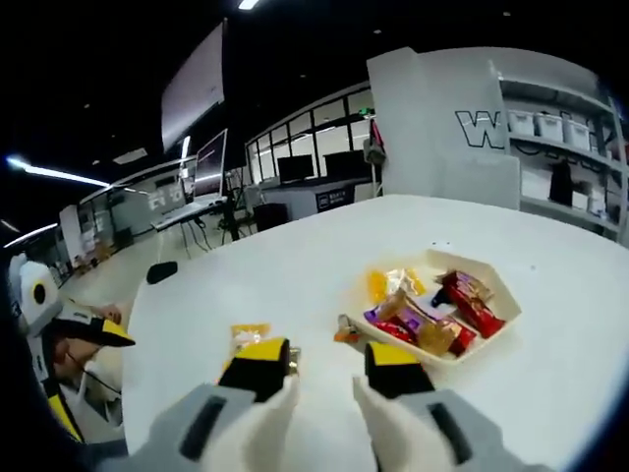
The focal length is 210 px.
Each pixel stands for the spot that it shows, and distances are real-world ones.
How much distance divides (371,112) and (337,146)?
3.220 ft

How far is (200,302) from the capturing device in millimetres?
297

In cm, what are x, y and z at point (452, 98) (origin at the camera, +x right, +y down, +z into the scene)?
(147.6, -172.5, 156.4)

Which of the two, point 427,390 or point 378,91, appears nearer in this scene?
point 427,390

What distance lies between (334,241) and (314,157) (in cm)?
413.0

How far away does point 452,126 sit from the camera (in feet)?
5.659

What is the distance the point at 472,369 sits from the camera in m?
0.131

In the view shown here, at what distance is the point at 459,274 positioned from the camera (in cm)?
23.2

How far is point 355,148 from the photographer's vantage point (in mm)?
3402

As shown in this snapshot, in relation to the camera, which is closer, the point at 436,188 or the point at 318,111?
the point at 436,188

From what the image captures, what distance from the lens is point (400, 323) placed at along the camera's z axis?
0.609 feet

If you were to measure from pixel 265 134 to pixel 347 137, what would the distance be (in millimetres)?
2776

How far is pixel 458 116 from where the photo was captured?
1.632 meters

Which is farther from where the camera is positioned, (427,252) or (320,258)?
(320,258)

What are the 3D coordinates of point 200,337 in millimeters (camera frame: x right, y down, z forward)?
(-164, 118, 217)

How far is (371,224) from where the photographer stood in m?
0.583

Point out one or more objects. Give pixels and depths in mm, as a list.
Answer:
- yellow packet [249, 335]: 202 mm
- small orange-brown sweet [344, 332]: 208 mm
- red bar [470, 304]: 178 mm
- shallow beige tray [448, 262]: 278 mm

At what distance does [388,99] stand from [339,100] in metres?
1.547
